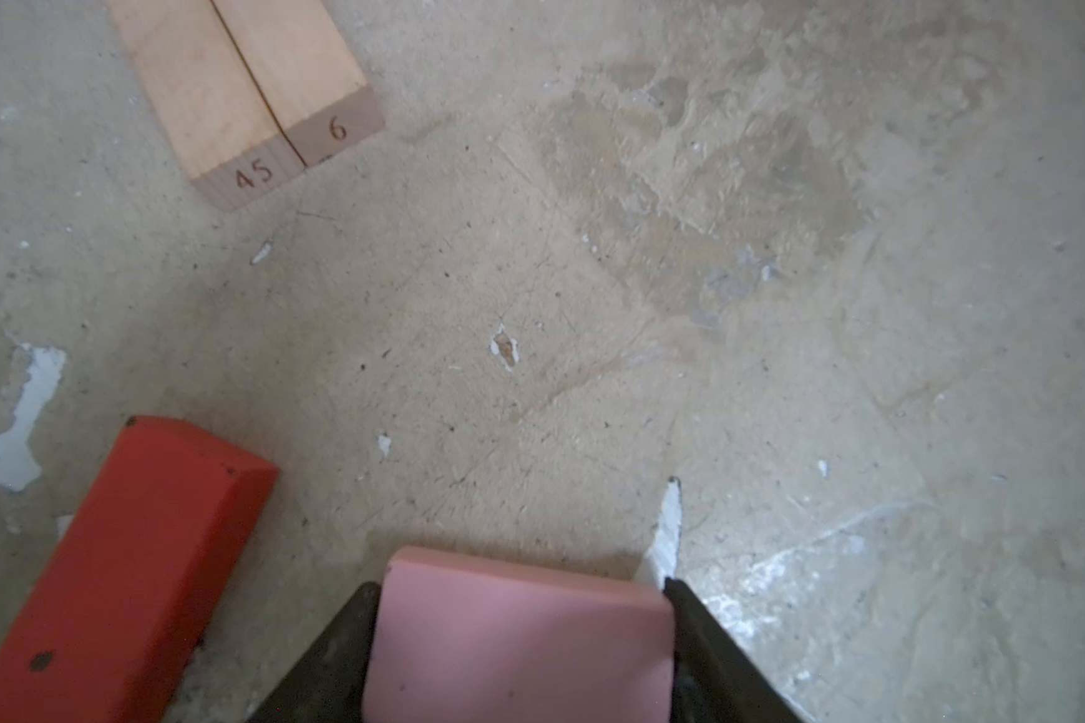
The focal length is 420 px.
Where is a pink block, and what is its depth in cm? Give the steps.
Position in the image: (520, 656)
Endpoints: (375, 634), (671, 683)
Apparent size = sqrt((671 - 375)**2 + (683 - 634)**2) = 300 px
Physical size ~ 5.7 cm
Distance = focal length * physical size / apparent size = 420 * 5.7 / 300 = 8.0 cm
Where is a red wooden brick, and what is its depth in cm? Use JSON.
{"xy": [83, 674], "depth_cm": 8.5}
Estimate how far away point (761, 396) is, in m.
0.108
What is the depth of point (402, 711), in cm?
7.8
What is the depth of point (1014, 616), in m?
0.100
